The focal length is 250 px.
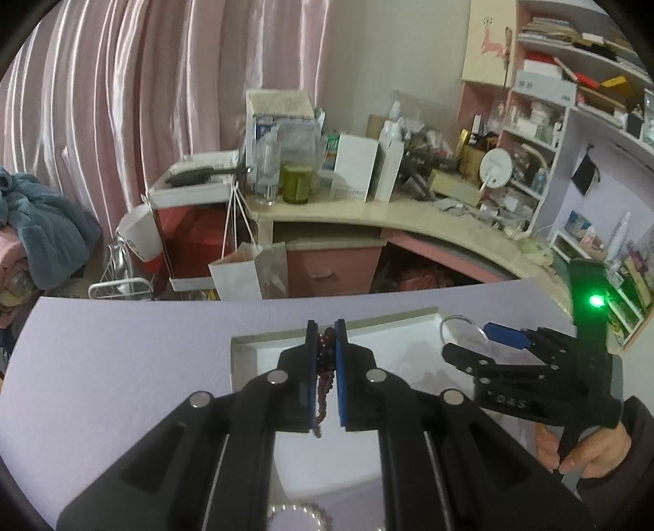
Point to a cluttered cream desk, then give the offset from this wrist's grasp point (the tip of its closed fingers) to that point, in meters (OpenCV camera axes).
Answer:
[368, 213], offset (0.117, -0.184, 0.551)

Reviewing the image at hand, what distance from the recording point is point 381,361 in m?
0.295

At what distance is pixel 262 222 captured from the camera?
586 millimetres

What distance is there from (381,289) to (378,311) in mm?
703

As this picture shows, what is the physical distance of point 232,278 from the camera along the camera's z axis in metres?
0.560

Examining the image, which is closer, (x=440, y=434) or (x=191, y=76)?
(x=440, y=434)

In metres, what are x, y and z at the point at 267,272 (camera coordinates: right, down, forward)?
(-0.150, 0.014, 0.630)

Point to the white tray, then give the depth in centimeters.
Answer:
(245, 360), 26.8 centimeters

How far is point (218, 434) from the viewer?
0.204ft

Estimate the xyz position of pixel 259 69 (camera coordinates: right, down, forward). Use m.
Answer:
(-0.232, -0.687, 0.652)

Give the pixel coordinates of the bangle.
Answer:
[460, 322]

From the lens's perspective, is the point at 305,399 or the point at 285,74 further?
the point at 285,74

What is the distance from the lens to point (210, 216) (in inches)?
25.78

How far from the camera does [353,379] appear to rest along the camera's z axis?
0.082 m

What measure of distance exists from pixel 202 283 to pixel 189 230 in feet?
0.477

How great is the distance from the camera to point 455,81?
0.824m

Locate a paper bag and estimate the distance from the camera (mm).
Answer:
[245, 273], 555 mm

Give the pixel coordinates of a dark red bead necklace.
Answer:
[325,367]

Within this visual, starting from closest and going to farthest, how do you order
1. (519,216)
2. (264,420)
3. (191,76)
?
(264,420) < (191,76) < (519,216)

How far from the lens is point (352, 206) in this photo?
70.2 cm

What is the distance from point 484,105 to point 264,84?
1044 mm

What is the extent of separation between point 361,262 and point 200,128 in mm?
707
